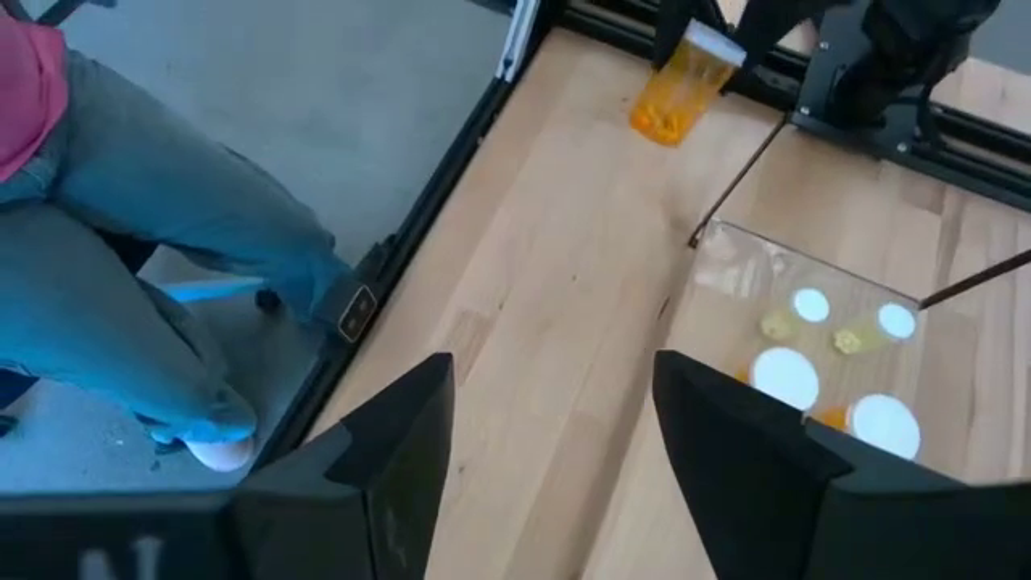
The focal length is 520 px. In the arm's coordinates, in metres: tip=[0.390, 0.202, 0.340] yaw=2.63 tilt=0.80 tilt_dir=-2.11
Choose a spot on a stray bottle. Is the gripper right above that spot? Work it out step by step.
Stray bottle: pixel (685, 86)
Going straight down, the gripper lands at: (517, 493)
Offset right in the image ≈ 0.094 m
Offset up in the image ≈ 0.209 m
Image right, in the arm's axes = (cos(yaw), sin(yaw)) = (cos(2.63), sin(2.63)) = (-0.872, 0.490)
Image up, in the arm's axes = (-sin(yaw), cos(yaw)) = (-0.490, -0.872)
Move = offset right × image right + offset up × image up = 0.094 × (-0.872, 0.490) + 0.209 × (-0.490, -0.872) = (-0.184, -0.136) m
Target = tip + move = (0.390, 0.202) + (-0.184, -0.136) = (0.206, 0.066) m
Length of the move = √((-0.184)² + (-0.136)²) = 0.229 m
Lined up (within 0.02 m)? 0.229 ≥ 0.02, so no
